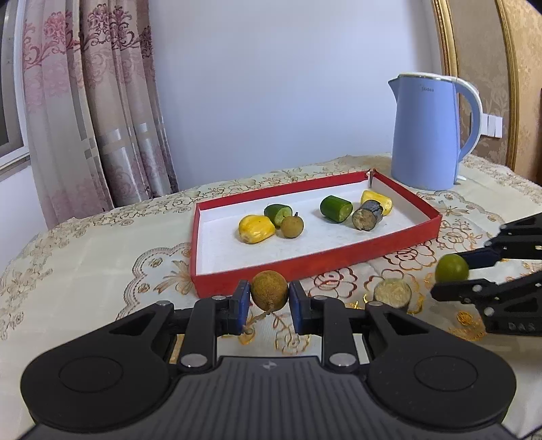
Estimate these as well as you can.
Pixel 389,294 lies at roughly 18.9 cm from the camera.
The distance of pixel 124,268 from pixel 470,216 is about 53.9 cm.
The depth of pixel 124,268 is 31.4 cm.
